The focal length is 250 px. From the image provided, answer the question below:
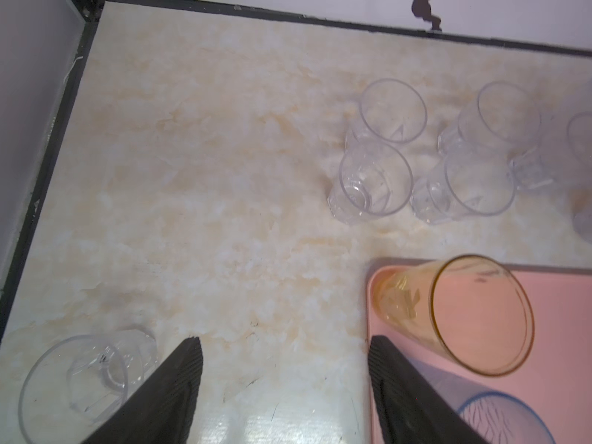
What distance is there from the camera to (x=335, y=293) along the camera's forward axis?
1.091 ft

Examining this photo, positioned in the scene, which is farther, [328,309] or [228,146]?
[228,146]

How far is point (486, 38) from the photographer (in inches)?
19.35

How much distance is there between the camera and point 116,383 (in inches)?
10.75

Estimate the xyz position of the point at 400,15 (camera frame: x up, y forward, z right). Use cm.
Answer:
(35.7, 45.4, 19.2)

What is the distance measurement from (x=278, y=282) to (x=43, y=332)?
0.280m

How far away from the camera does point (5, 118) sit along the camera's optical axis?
31.4 cm

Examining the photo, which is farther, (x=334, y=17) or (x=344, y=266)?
(x=334, y=17)

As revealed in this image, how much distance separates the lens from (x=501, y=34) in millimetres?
489

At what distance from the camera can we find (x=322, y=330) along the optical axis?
12.62 inches

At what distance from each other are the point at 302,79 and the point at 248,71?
0.089 m

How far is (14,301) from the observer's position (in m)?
0.282

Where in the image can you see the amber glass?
[477,315]

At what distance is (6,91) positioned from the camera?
12.27 inches

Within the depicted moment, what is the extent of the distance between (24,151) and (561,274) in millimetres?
786

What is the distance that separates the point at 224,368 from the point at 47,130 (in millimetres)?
443

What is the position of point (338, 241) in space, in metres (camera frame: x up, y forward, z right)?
(-0.024, 0.349, 0.058)

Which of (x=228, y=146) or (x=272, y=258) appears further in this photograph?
(x=228, y=146)
